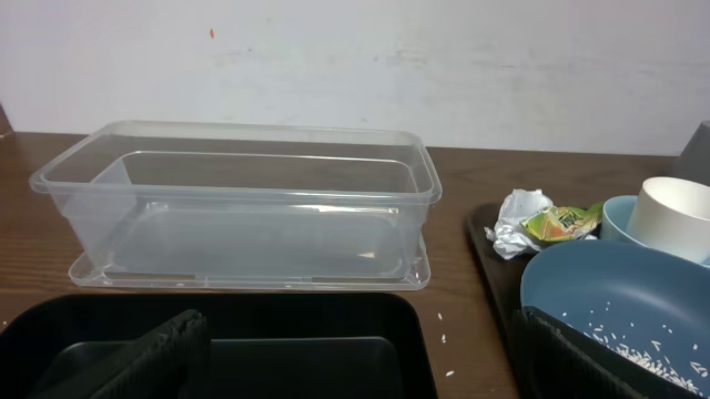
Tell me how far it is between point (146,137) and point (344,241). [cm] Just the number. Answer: 24.4
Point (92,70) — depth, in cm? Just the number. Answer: 55.5
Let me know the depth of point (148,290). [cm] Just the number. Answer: 31.4
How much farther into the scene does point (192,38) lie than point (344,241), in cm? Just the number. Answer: 22.8
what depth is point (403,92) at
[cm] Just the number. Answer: 58.0
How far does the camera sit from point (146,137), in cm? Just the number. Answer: 37.8
